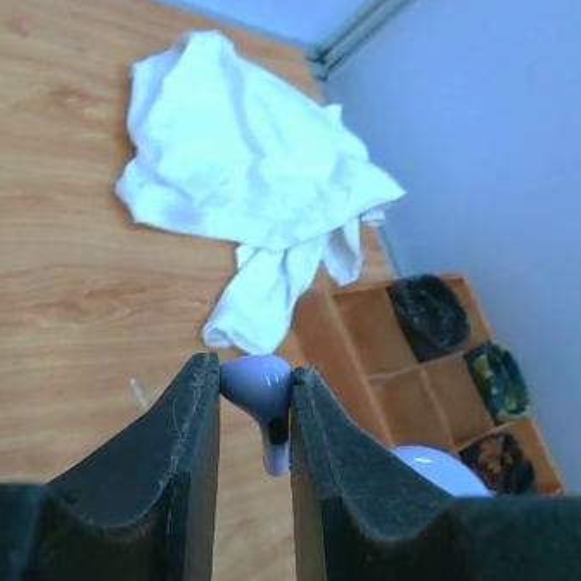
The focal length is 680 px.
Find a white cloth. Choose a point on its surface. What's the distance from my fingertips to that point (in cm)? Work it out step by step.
Where the fingertips would meet: pixel (254, 380), depth ≈ 14.9 cm
White cloth: pixel (253, 165), depth ≈ 62.7 cm
Forward = object depth - fingertip depth = 62.7 - 14.9 = 47.8 cm
Right of the fingertips ≈ -0.4 cm
Down from the fingertips ≈ -14.0 cm
Straight-line distance = √(forward² + right² + down²) = √(47.8² + (-0.4)² + (-14.0)²) = 49.8 cm
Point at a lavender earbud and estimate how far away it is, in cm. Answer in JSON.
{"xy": [253, 381], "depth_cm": 14.0}
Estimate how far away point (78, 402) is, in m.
0.447
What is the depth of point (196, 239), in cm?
58.5
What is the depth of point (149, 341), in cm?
50.6
